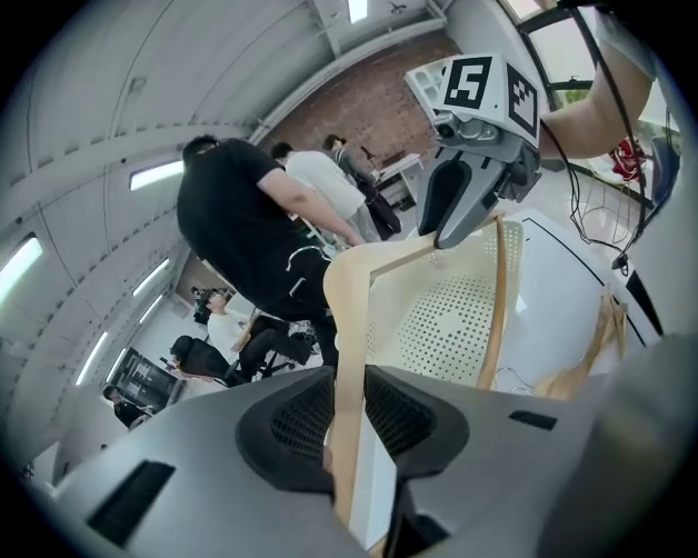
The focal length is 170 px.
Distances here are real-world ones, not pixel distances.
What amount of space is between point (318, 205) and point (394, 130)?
3.083 m

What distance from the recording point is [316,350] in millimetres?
1593

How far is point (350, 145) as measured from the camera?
2.587m

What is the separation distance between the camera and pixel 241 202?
47.5 cm

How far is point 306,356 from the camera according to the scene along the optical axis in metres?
1.530

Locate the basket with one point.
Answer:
(440, 319)

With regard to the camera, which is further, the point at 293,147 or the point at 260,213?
the point at 293,147

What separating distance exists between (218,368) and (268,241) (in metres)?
1.708

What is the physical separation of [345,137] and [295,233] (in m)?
3.016

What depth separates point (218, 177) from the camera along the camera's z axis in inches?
16.18

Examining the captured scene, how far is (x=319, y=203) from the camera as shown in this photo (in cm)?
57.5

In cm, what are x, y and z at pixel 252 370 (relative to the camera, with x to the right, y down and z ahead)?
(-94.1, 89.3, 140.3)

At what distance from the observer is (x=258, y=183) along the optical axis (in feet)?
1.562

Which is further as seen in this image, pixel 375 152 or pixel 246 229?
pixel 375 152

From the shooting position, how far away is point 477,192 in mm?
116

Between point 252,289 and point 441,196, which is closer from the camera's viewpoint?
point 441,196

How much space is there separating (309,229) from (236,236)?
2754 mm

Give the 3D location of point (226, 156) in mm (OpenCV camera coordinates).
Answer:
(-392, -394, 401)
